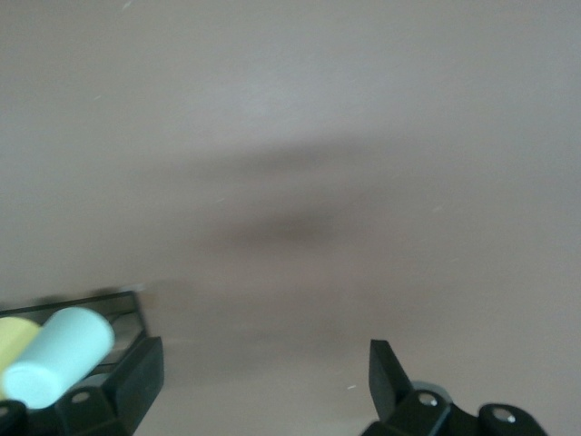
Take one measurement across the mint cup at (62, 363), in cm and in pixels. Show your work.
Physical span ≈ 6.6 cm
Opposite edges: (34, 338), (81, 380)
Span in pixels = √((81 − 34)² + (380 − 338)²) = 63 px
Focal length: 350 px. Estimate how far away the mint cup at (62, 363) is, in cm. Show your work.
Distance from the camera = focal length × physical span ÷ span in pixels = 350 × 6.6 ÷ 63 = 36.7 cm
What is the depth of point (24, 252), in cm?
47.3
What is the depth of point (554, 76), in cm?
42.5
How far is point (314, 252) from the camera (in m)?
0.479
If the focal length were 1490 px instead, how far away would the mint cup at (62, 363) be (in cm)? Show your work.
Distance from the camera = focal length × physical span ÷ span in pixels = 1490 × 6.6 ÷ 63 = 156.1 cm
